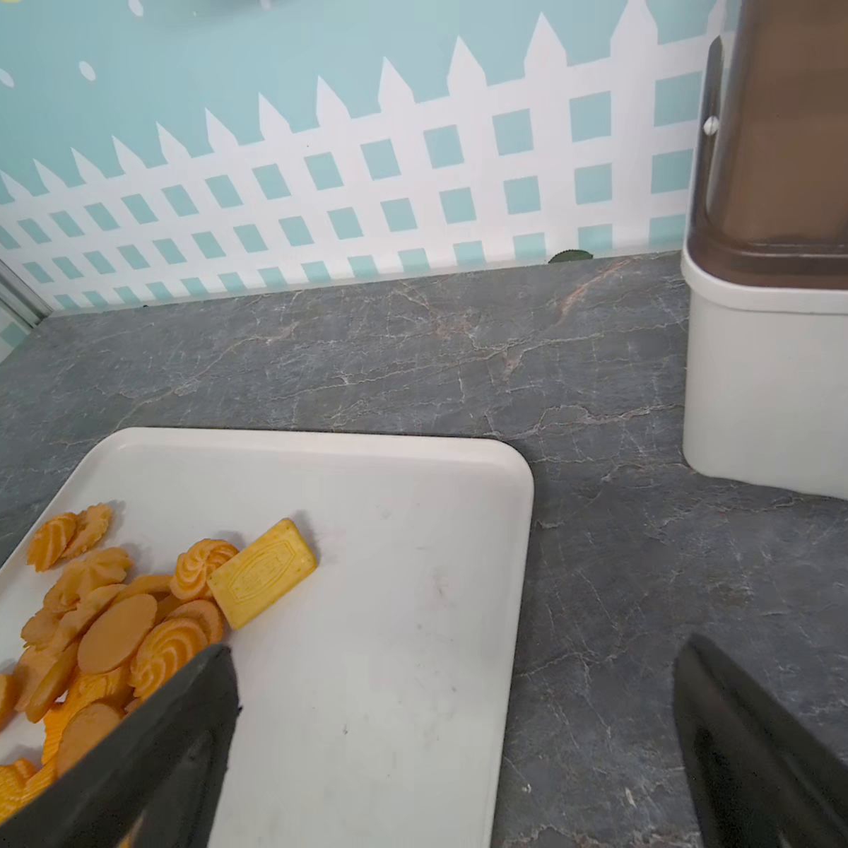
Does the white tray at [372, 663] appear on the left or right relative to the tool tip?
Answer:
Left, judging by the image.
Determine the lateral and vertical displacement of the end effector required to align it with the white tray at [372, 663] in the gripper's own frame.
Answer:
You'd move 1.6 inches to the left and 5.3 inches down.
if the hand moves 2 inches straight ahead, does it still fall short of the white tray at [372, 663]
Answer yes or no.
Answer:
yes
